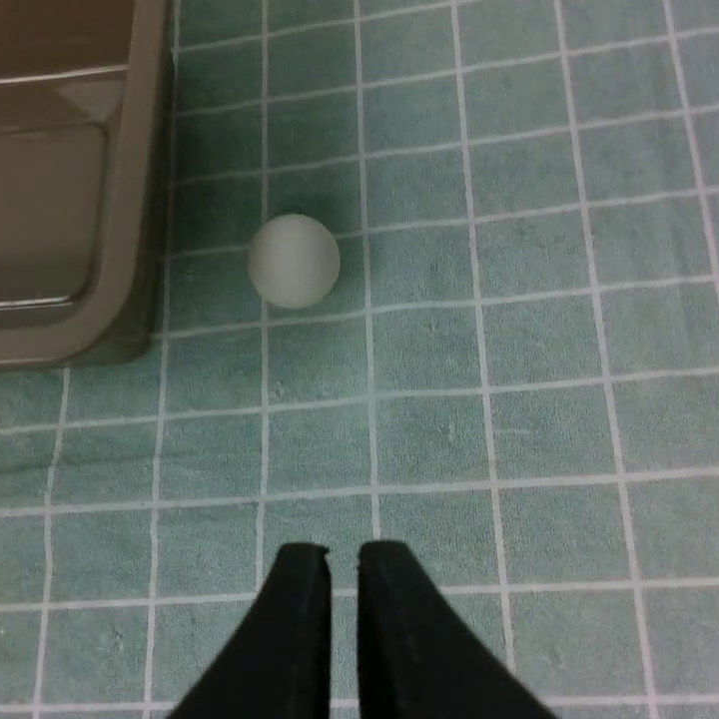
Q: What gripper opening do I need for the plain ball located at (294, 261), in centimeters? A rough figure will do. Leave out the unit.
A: 4
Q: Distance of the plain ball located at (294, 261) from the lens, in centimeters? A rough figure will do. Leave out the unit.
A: 38
